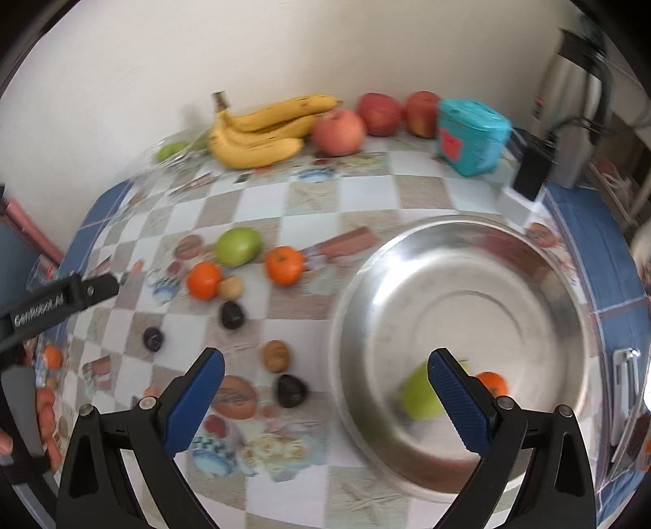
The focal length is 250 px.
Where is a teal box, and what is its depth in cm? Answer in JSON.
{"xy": [473, 133], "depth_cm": 21.2}
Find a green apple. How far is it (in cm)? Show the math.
Position in the image: (238, 245)
Edges: (215, 256), (261, 235)
Apparent size = √((261 - 215)² + (256 - 235)²) = 51 px
Real size ≈ 5.2 cm
Distance from the camera = focal length · real size / apparent size = 250 · 5.2 / 51 = 25.5 cm
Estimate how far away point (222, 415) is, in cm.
18.3
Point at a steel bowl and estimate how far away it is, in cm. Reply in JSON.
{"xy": [464, 285], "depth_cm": 20.4}
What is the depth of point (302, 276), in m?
0.24
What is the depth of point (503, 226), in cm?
18.9
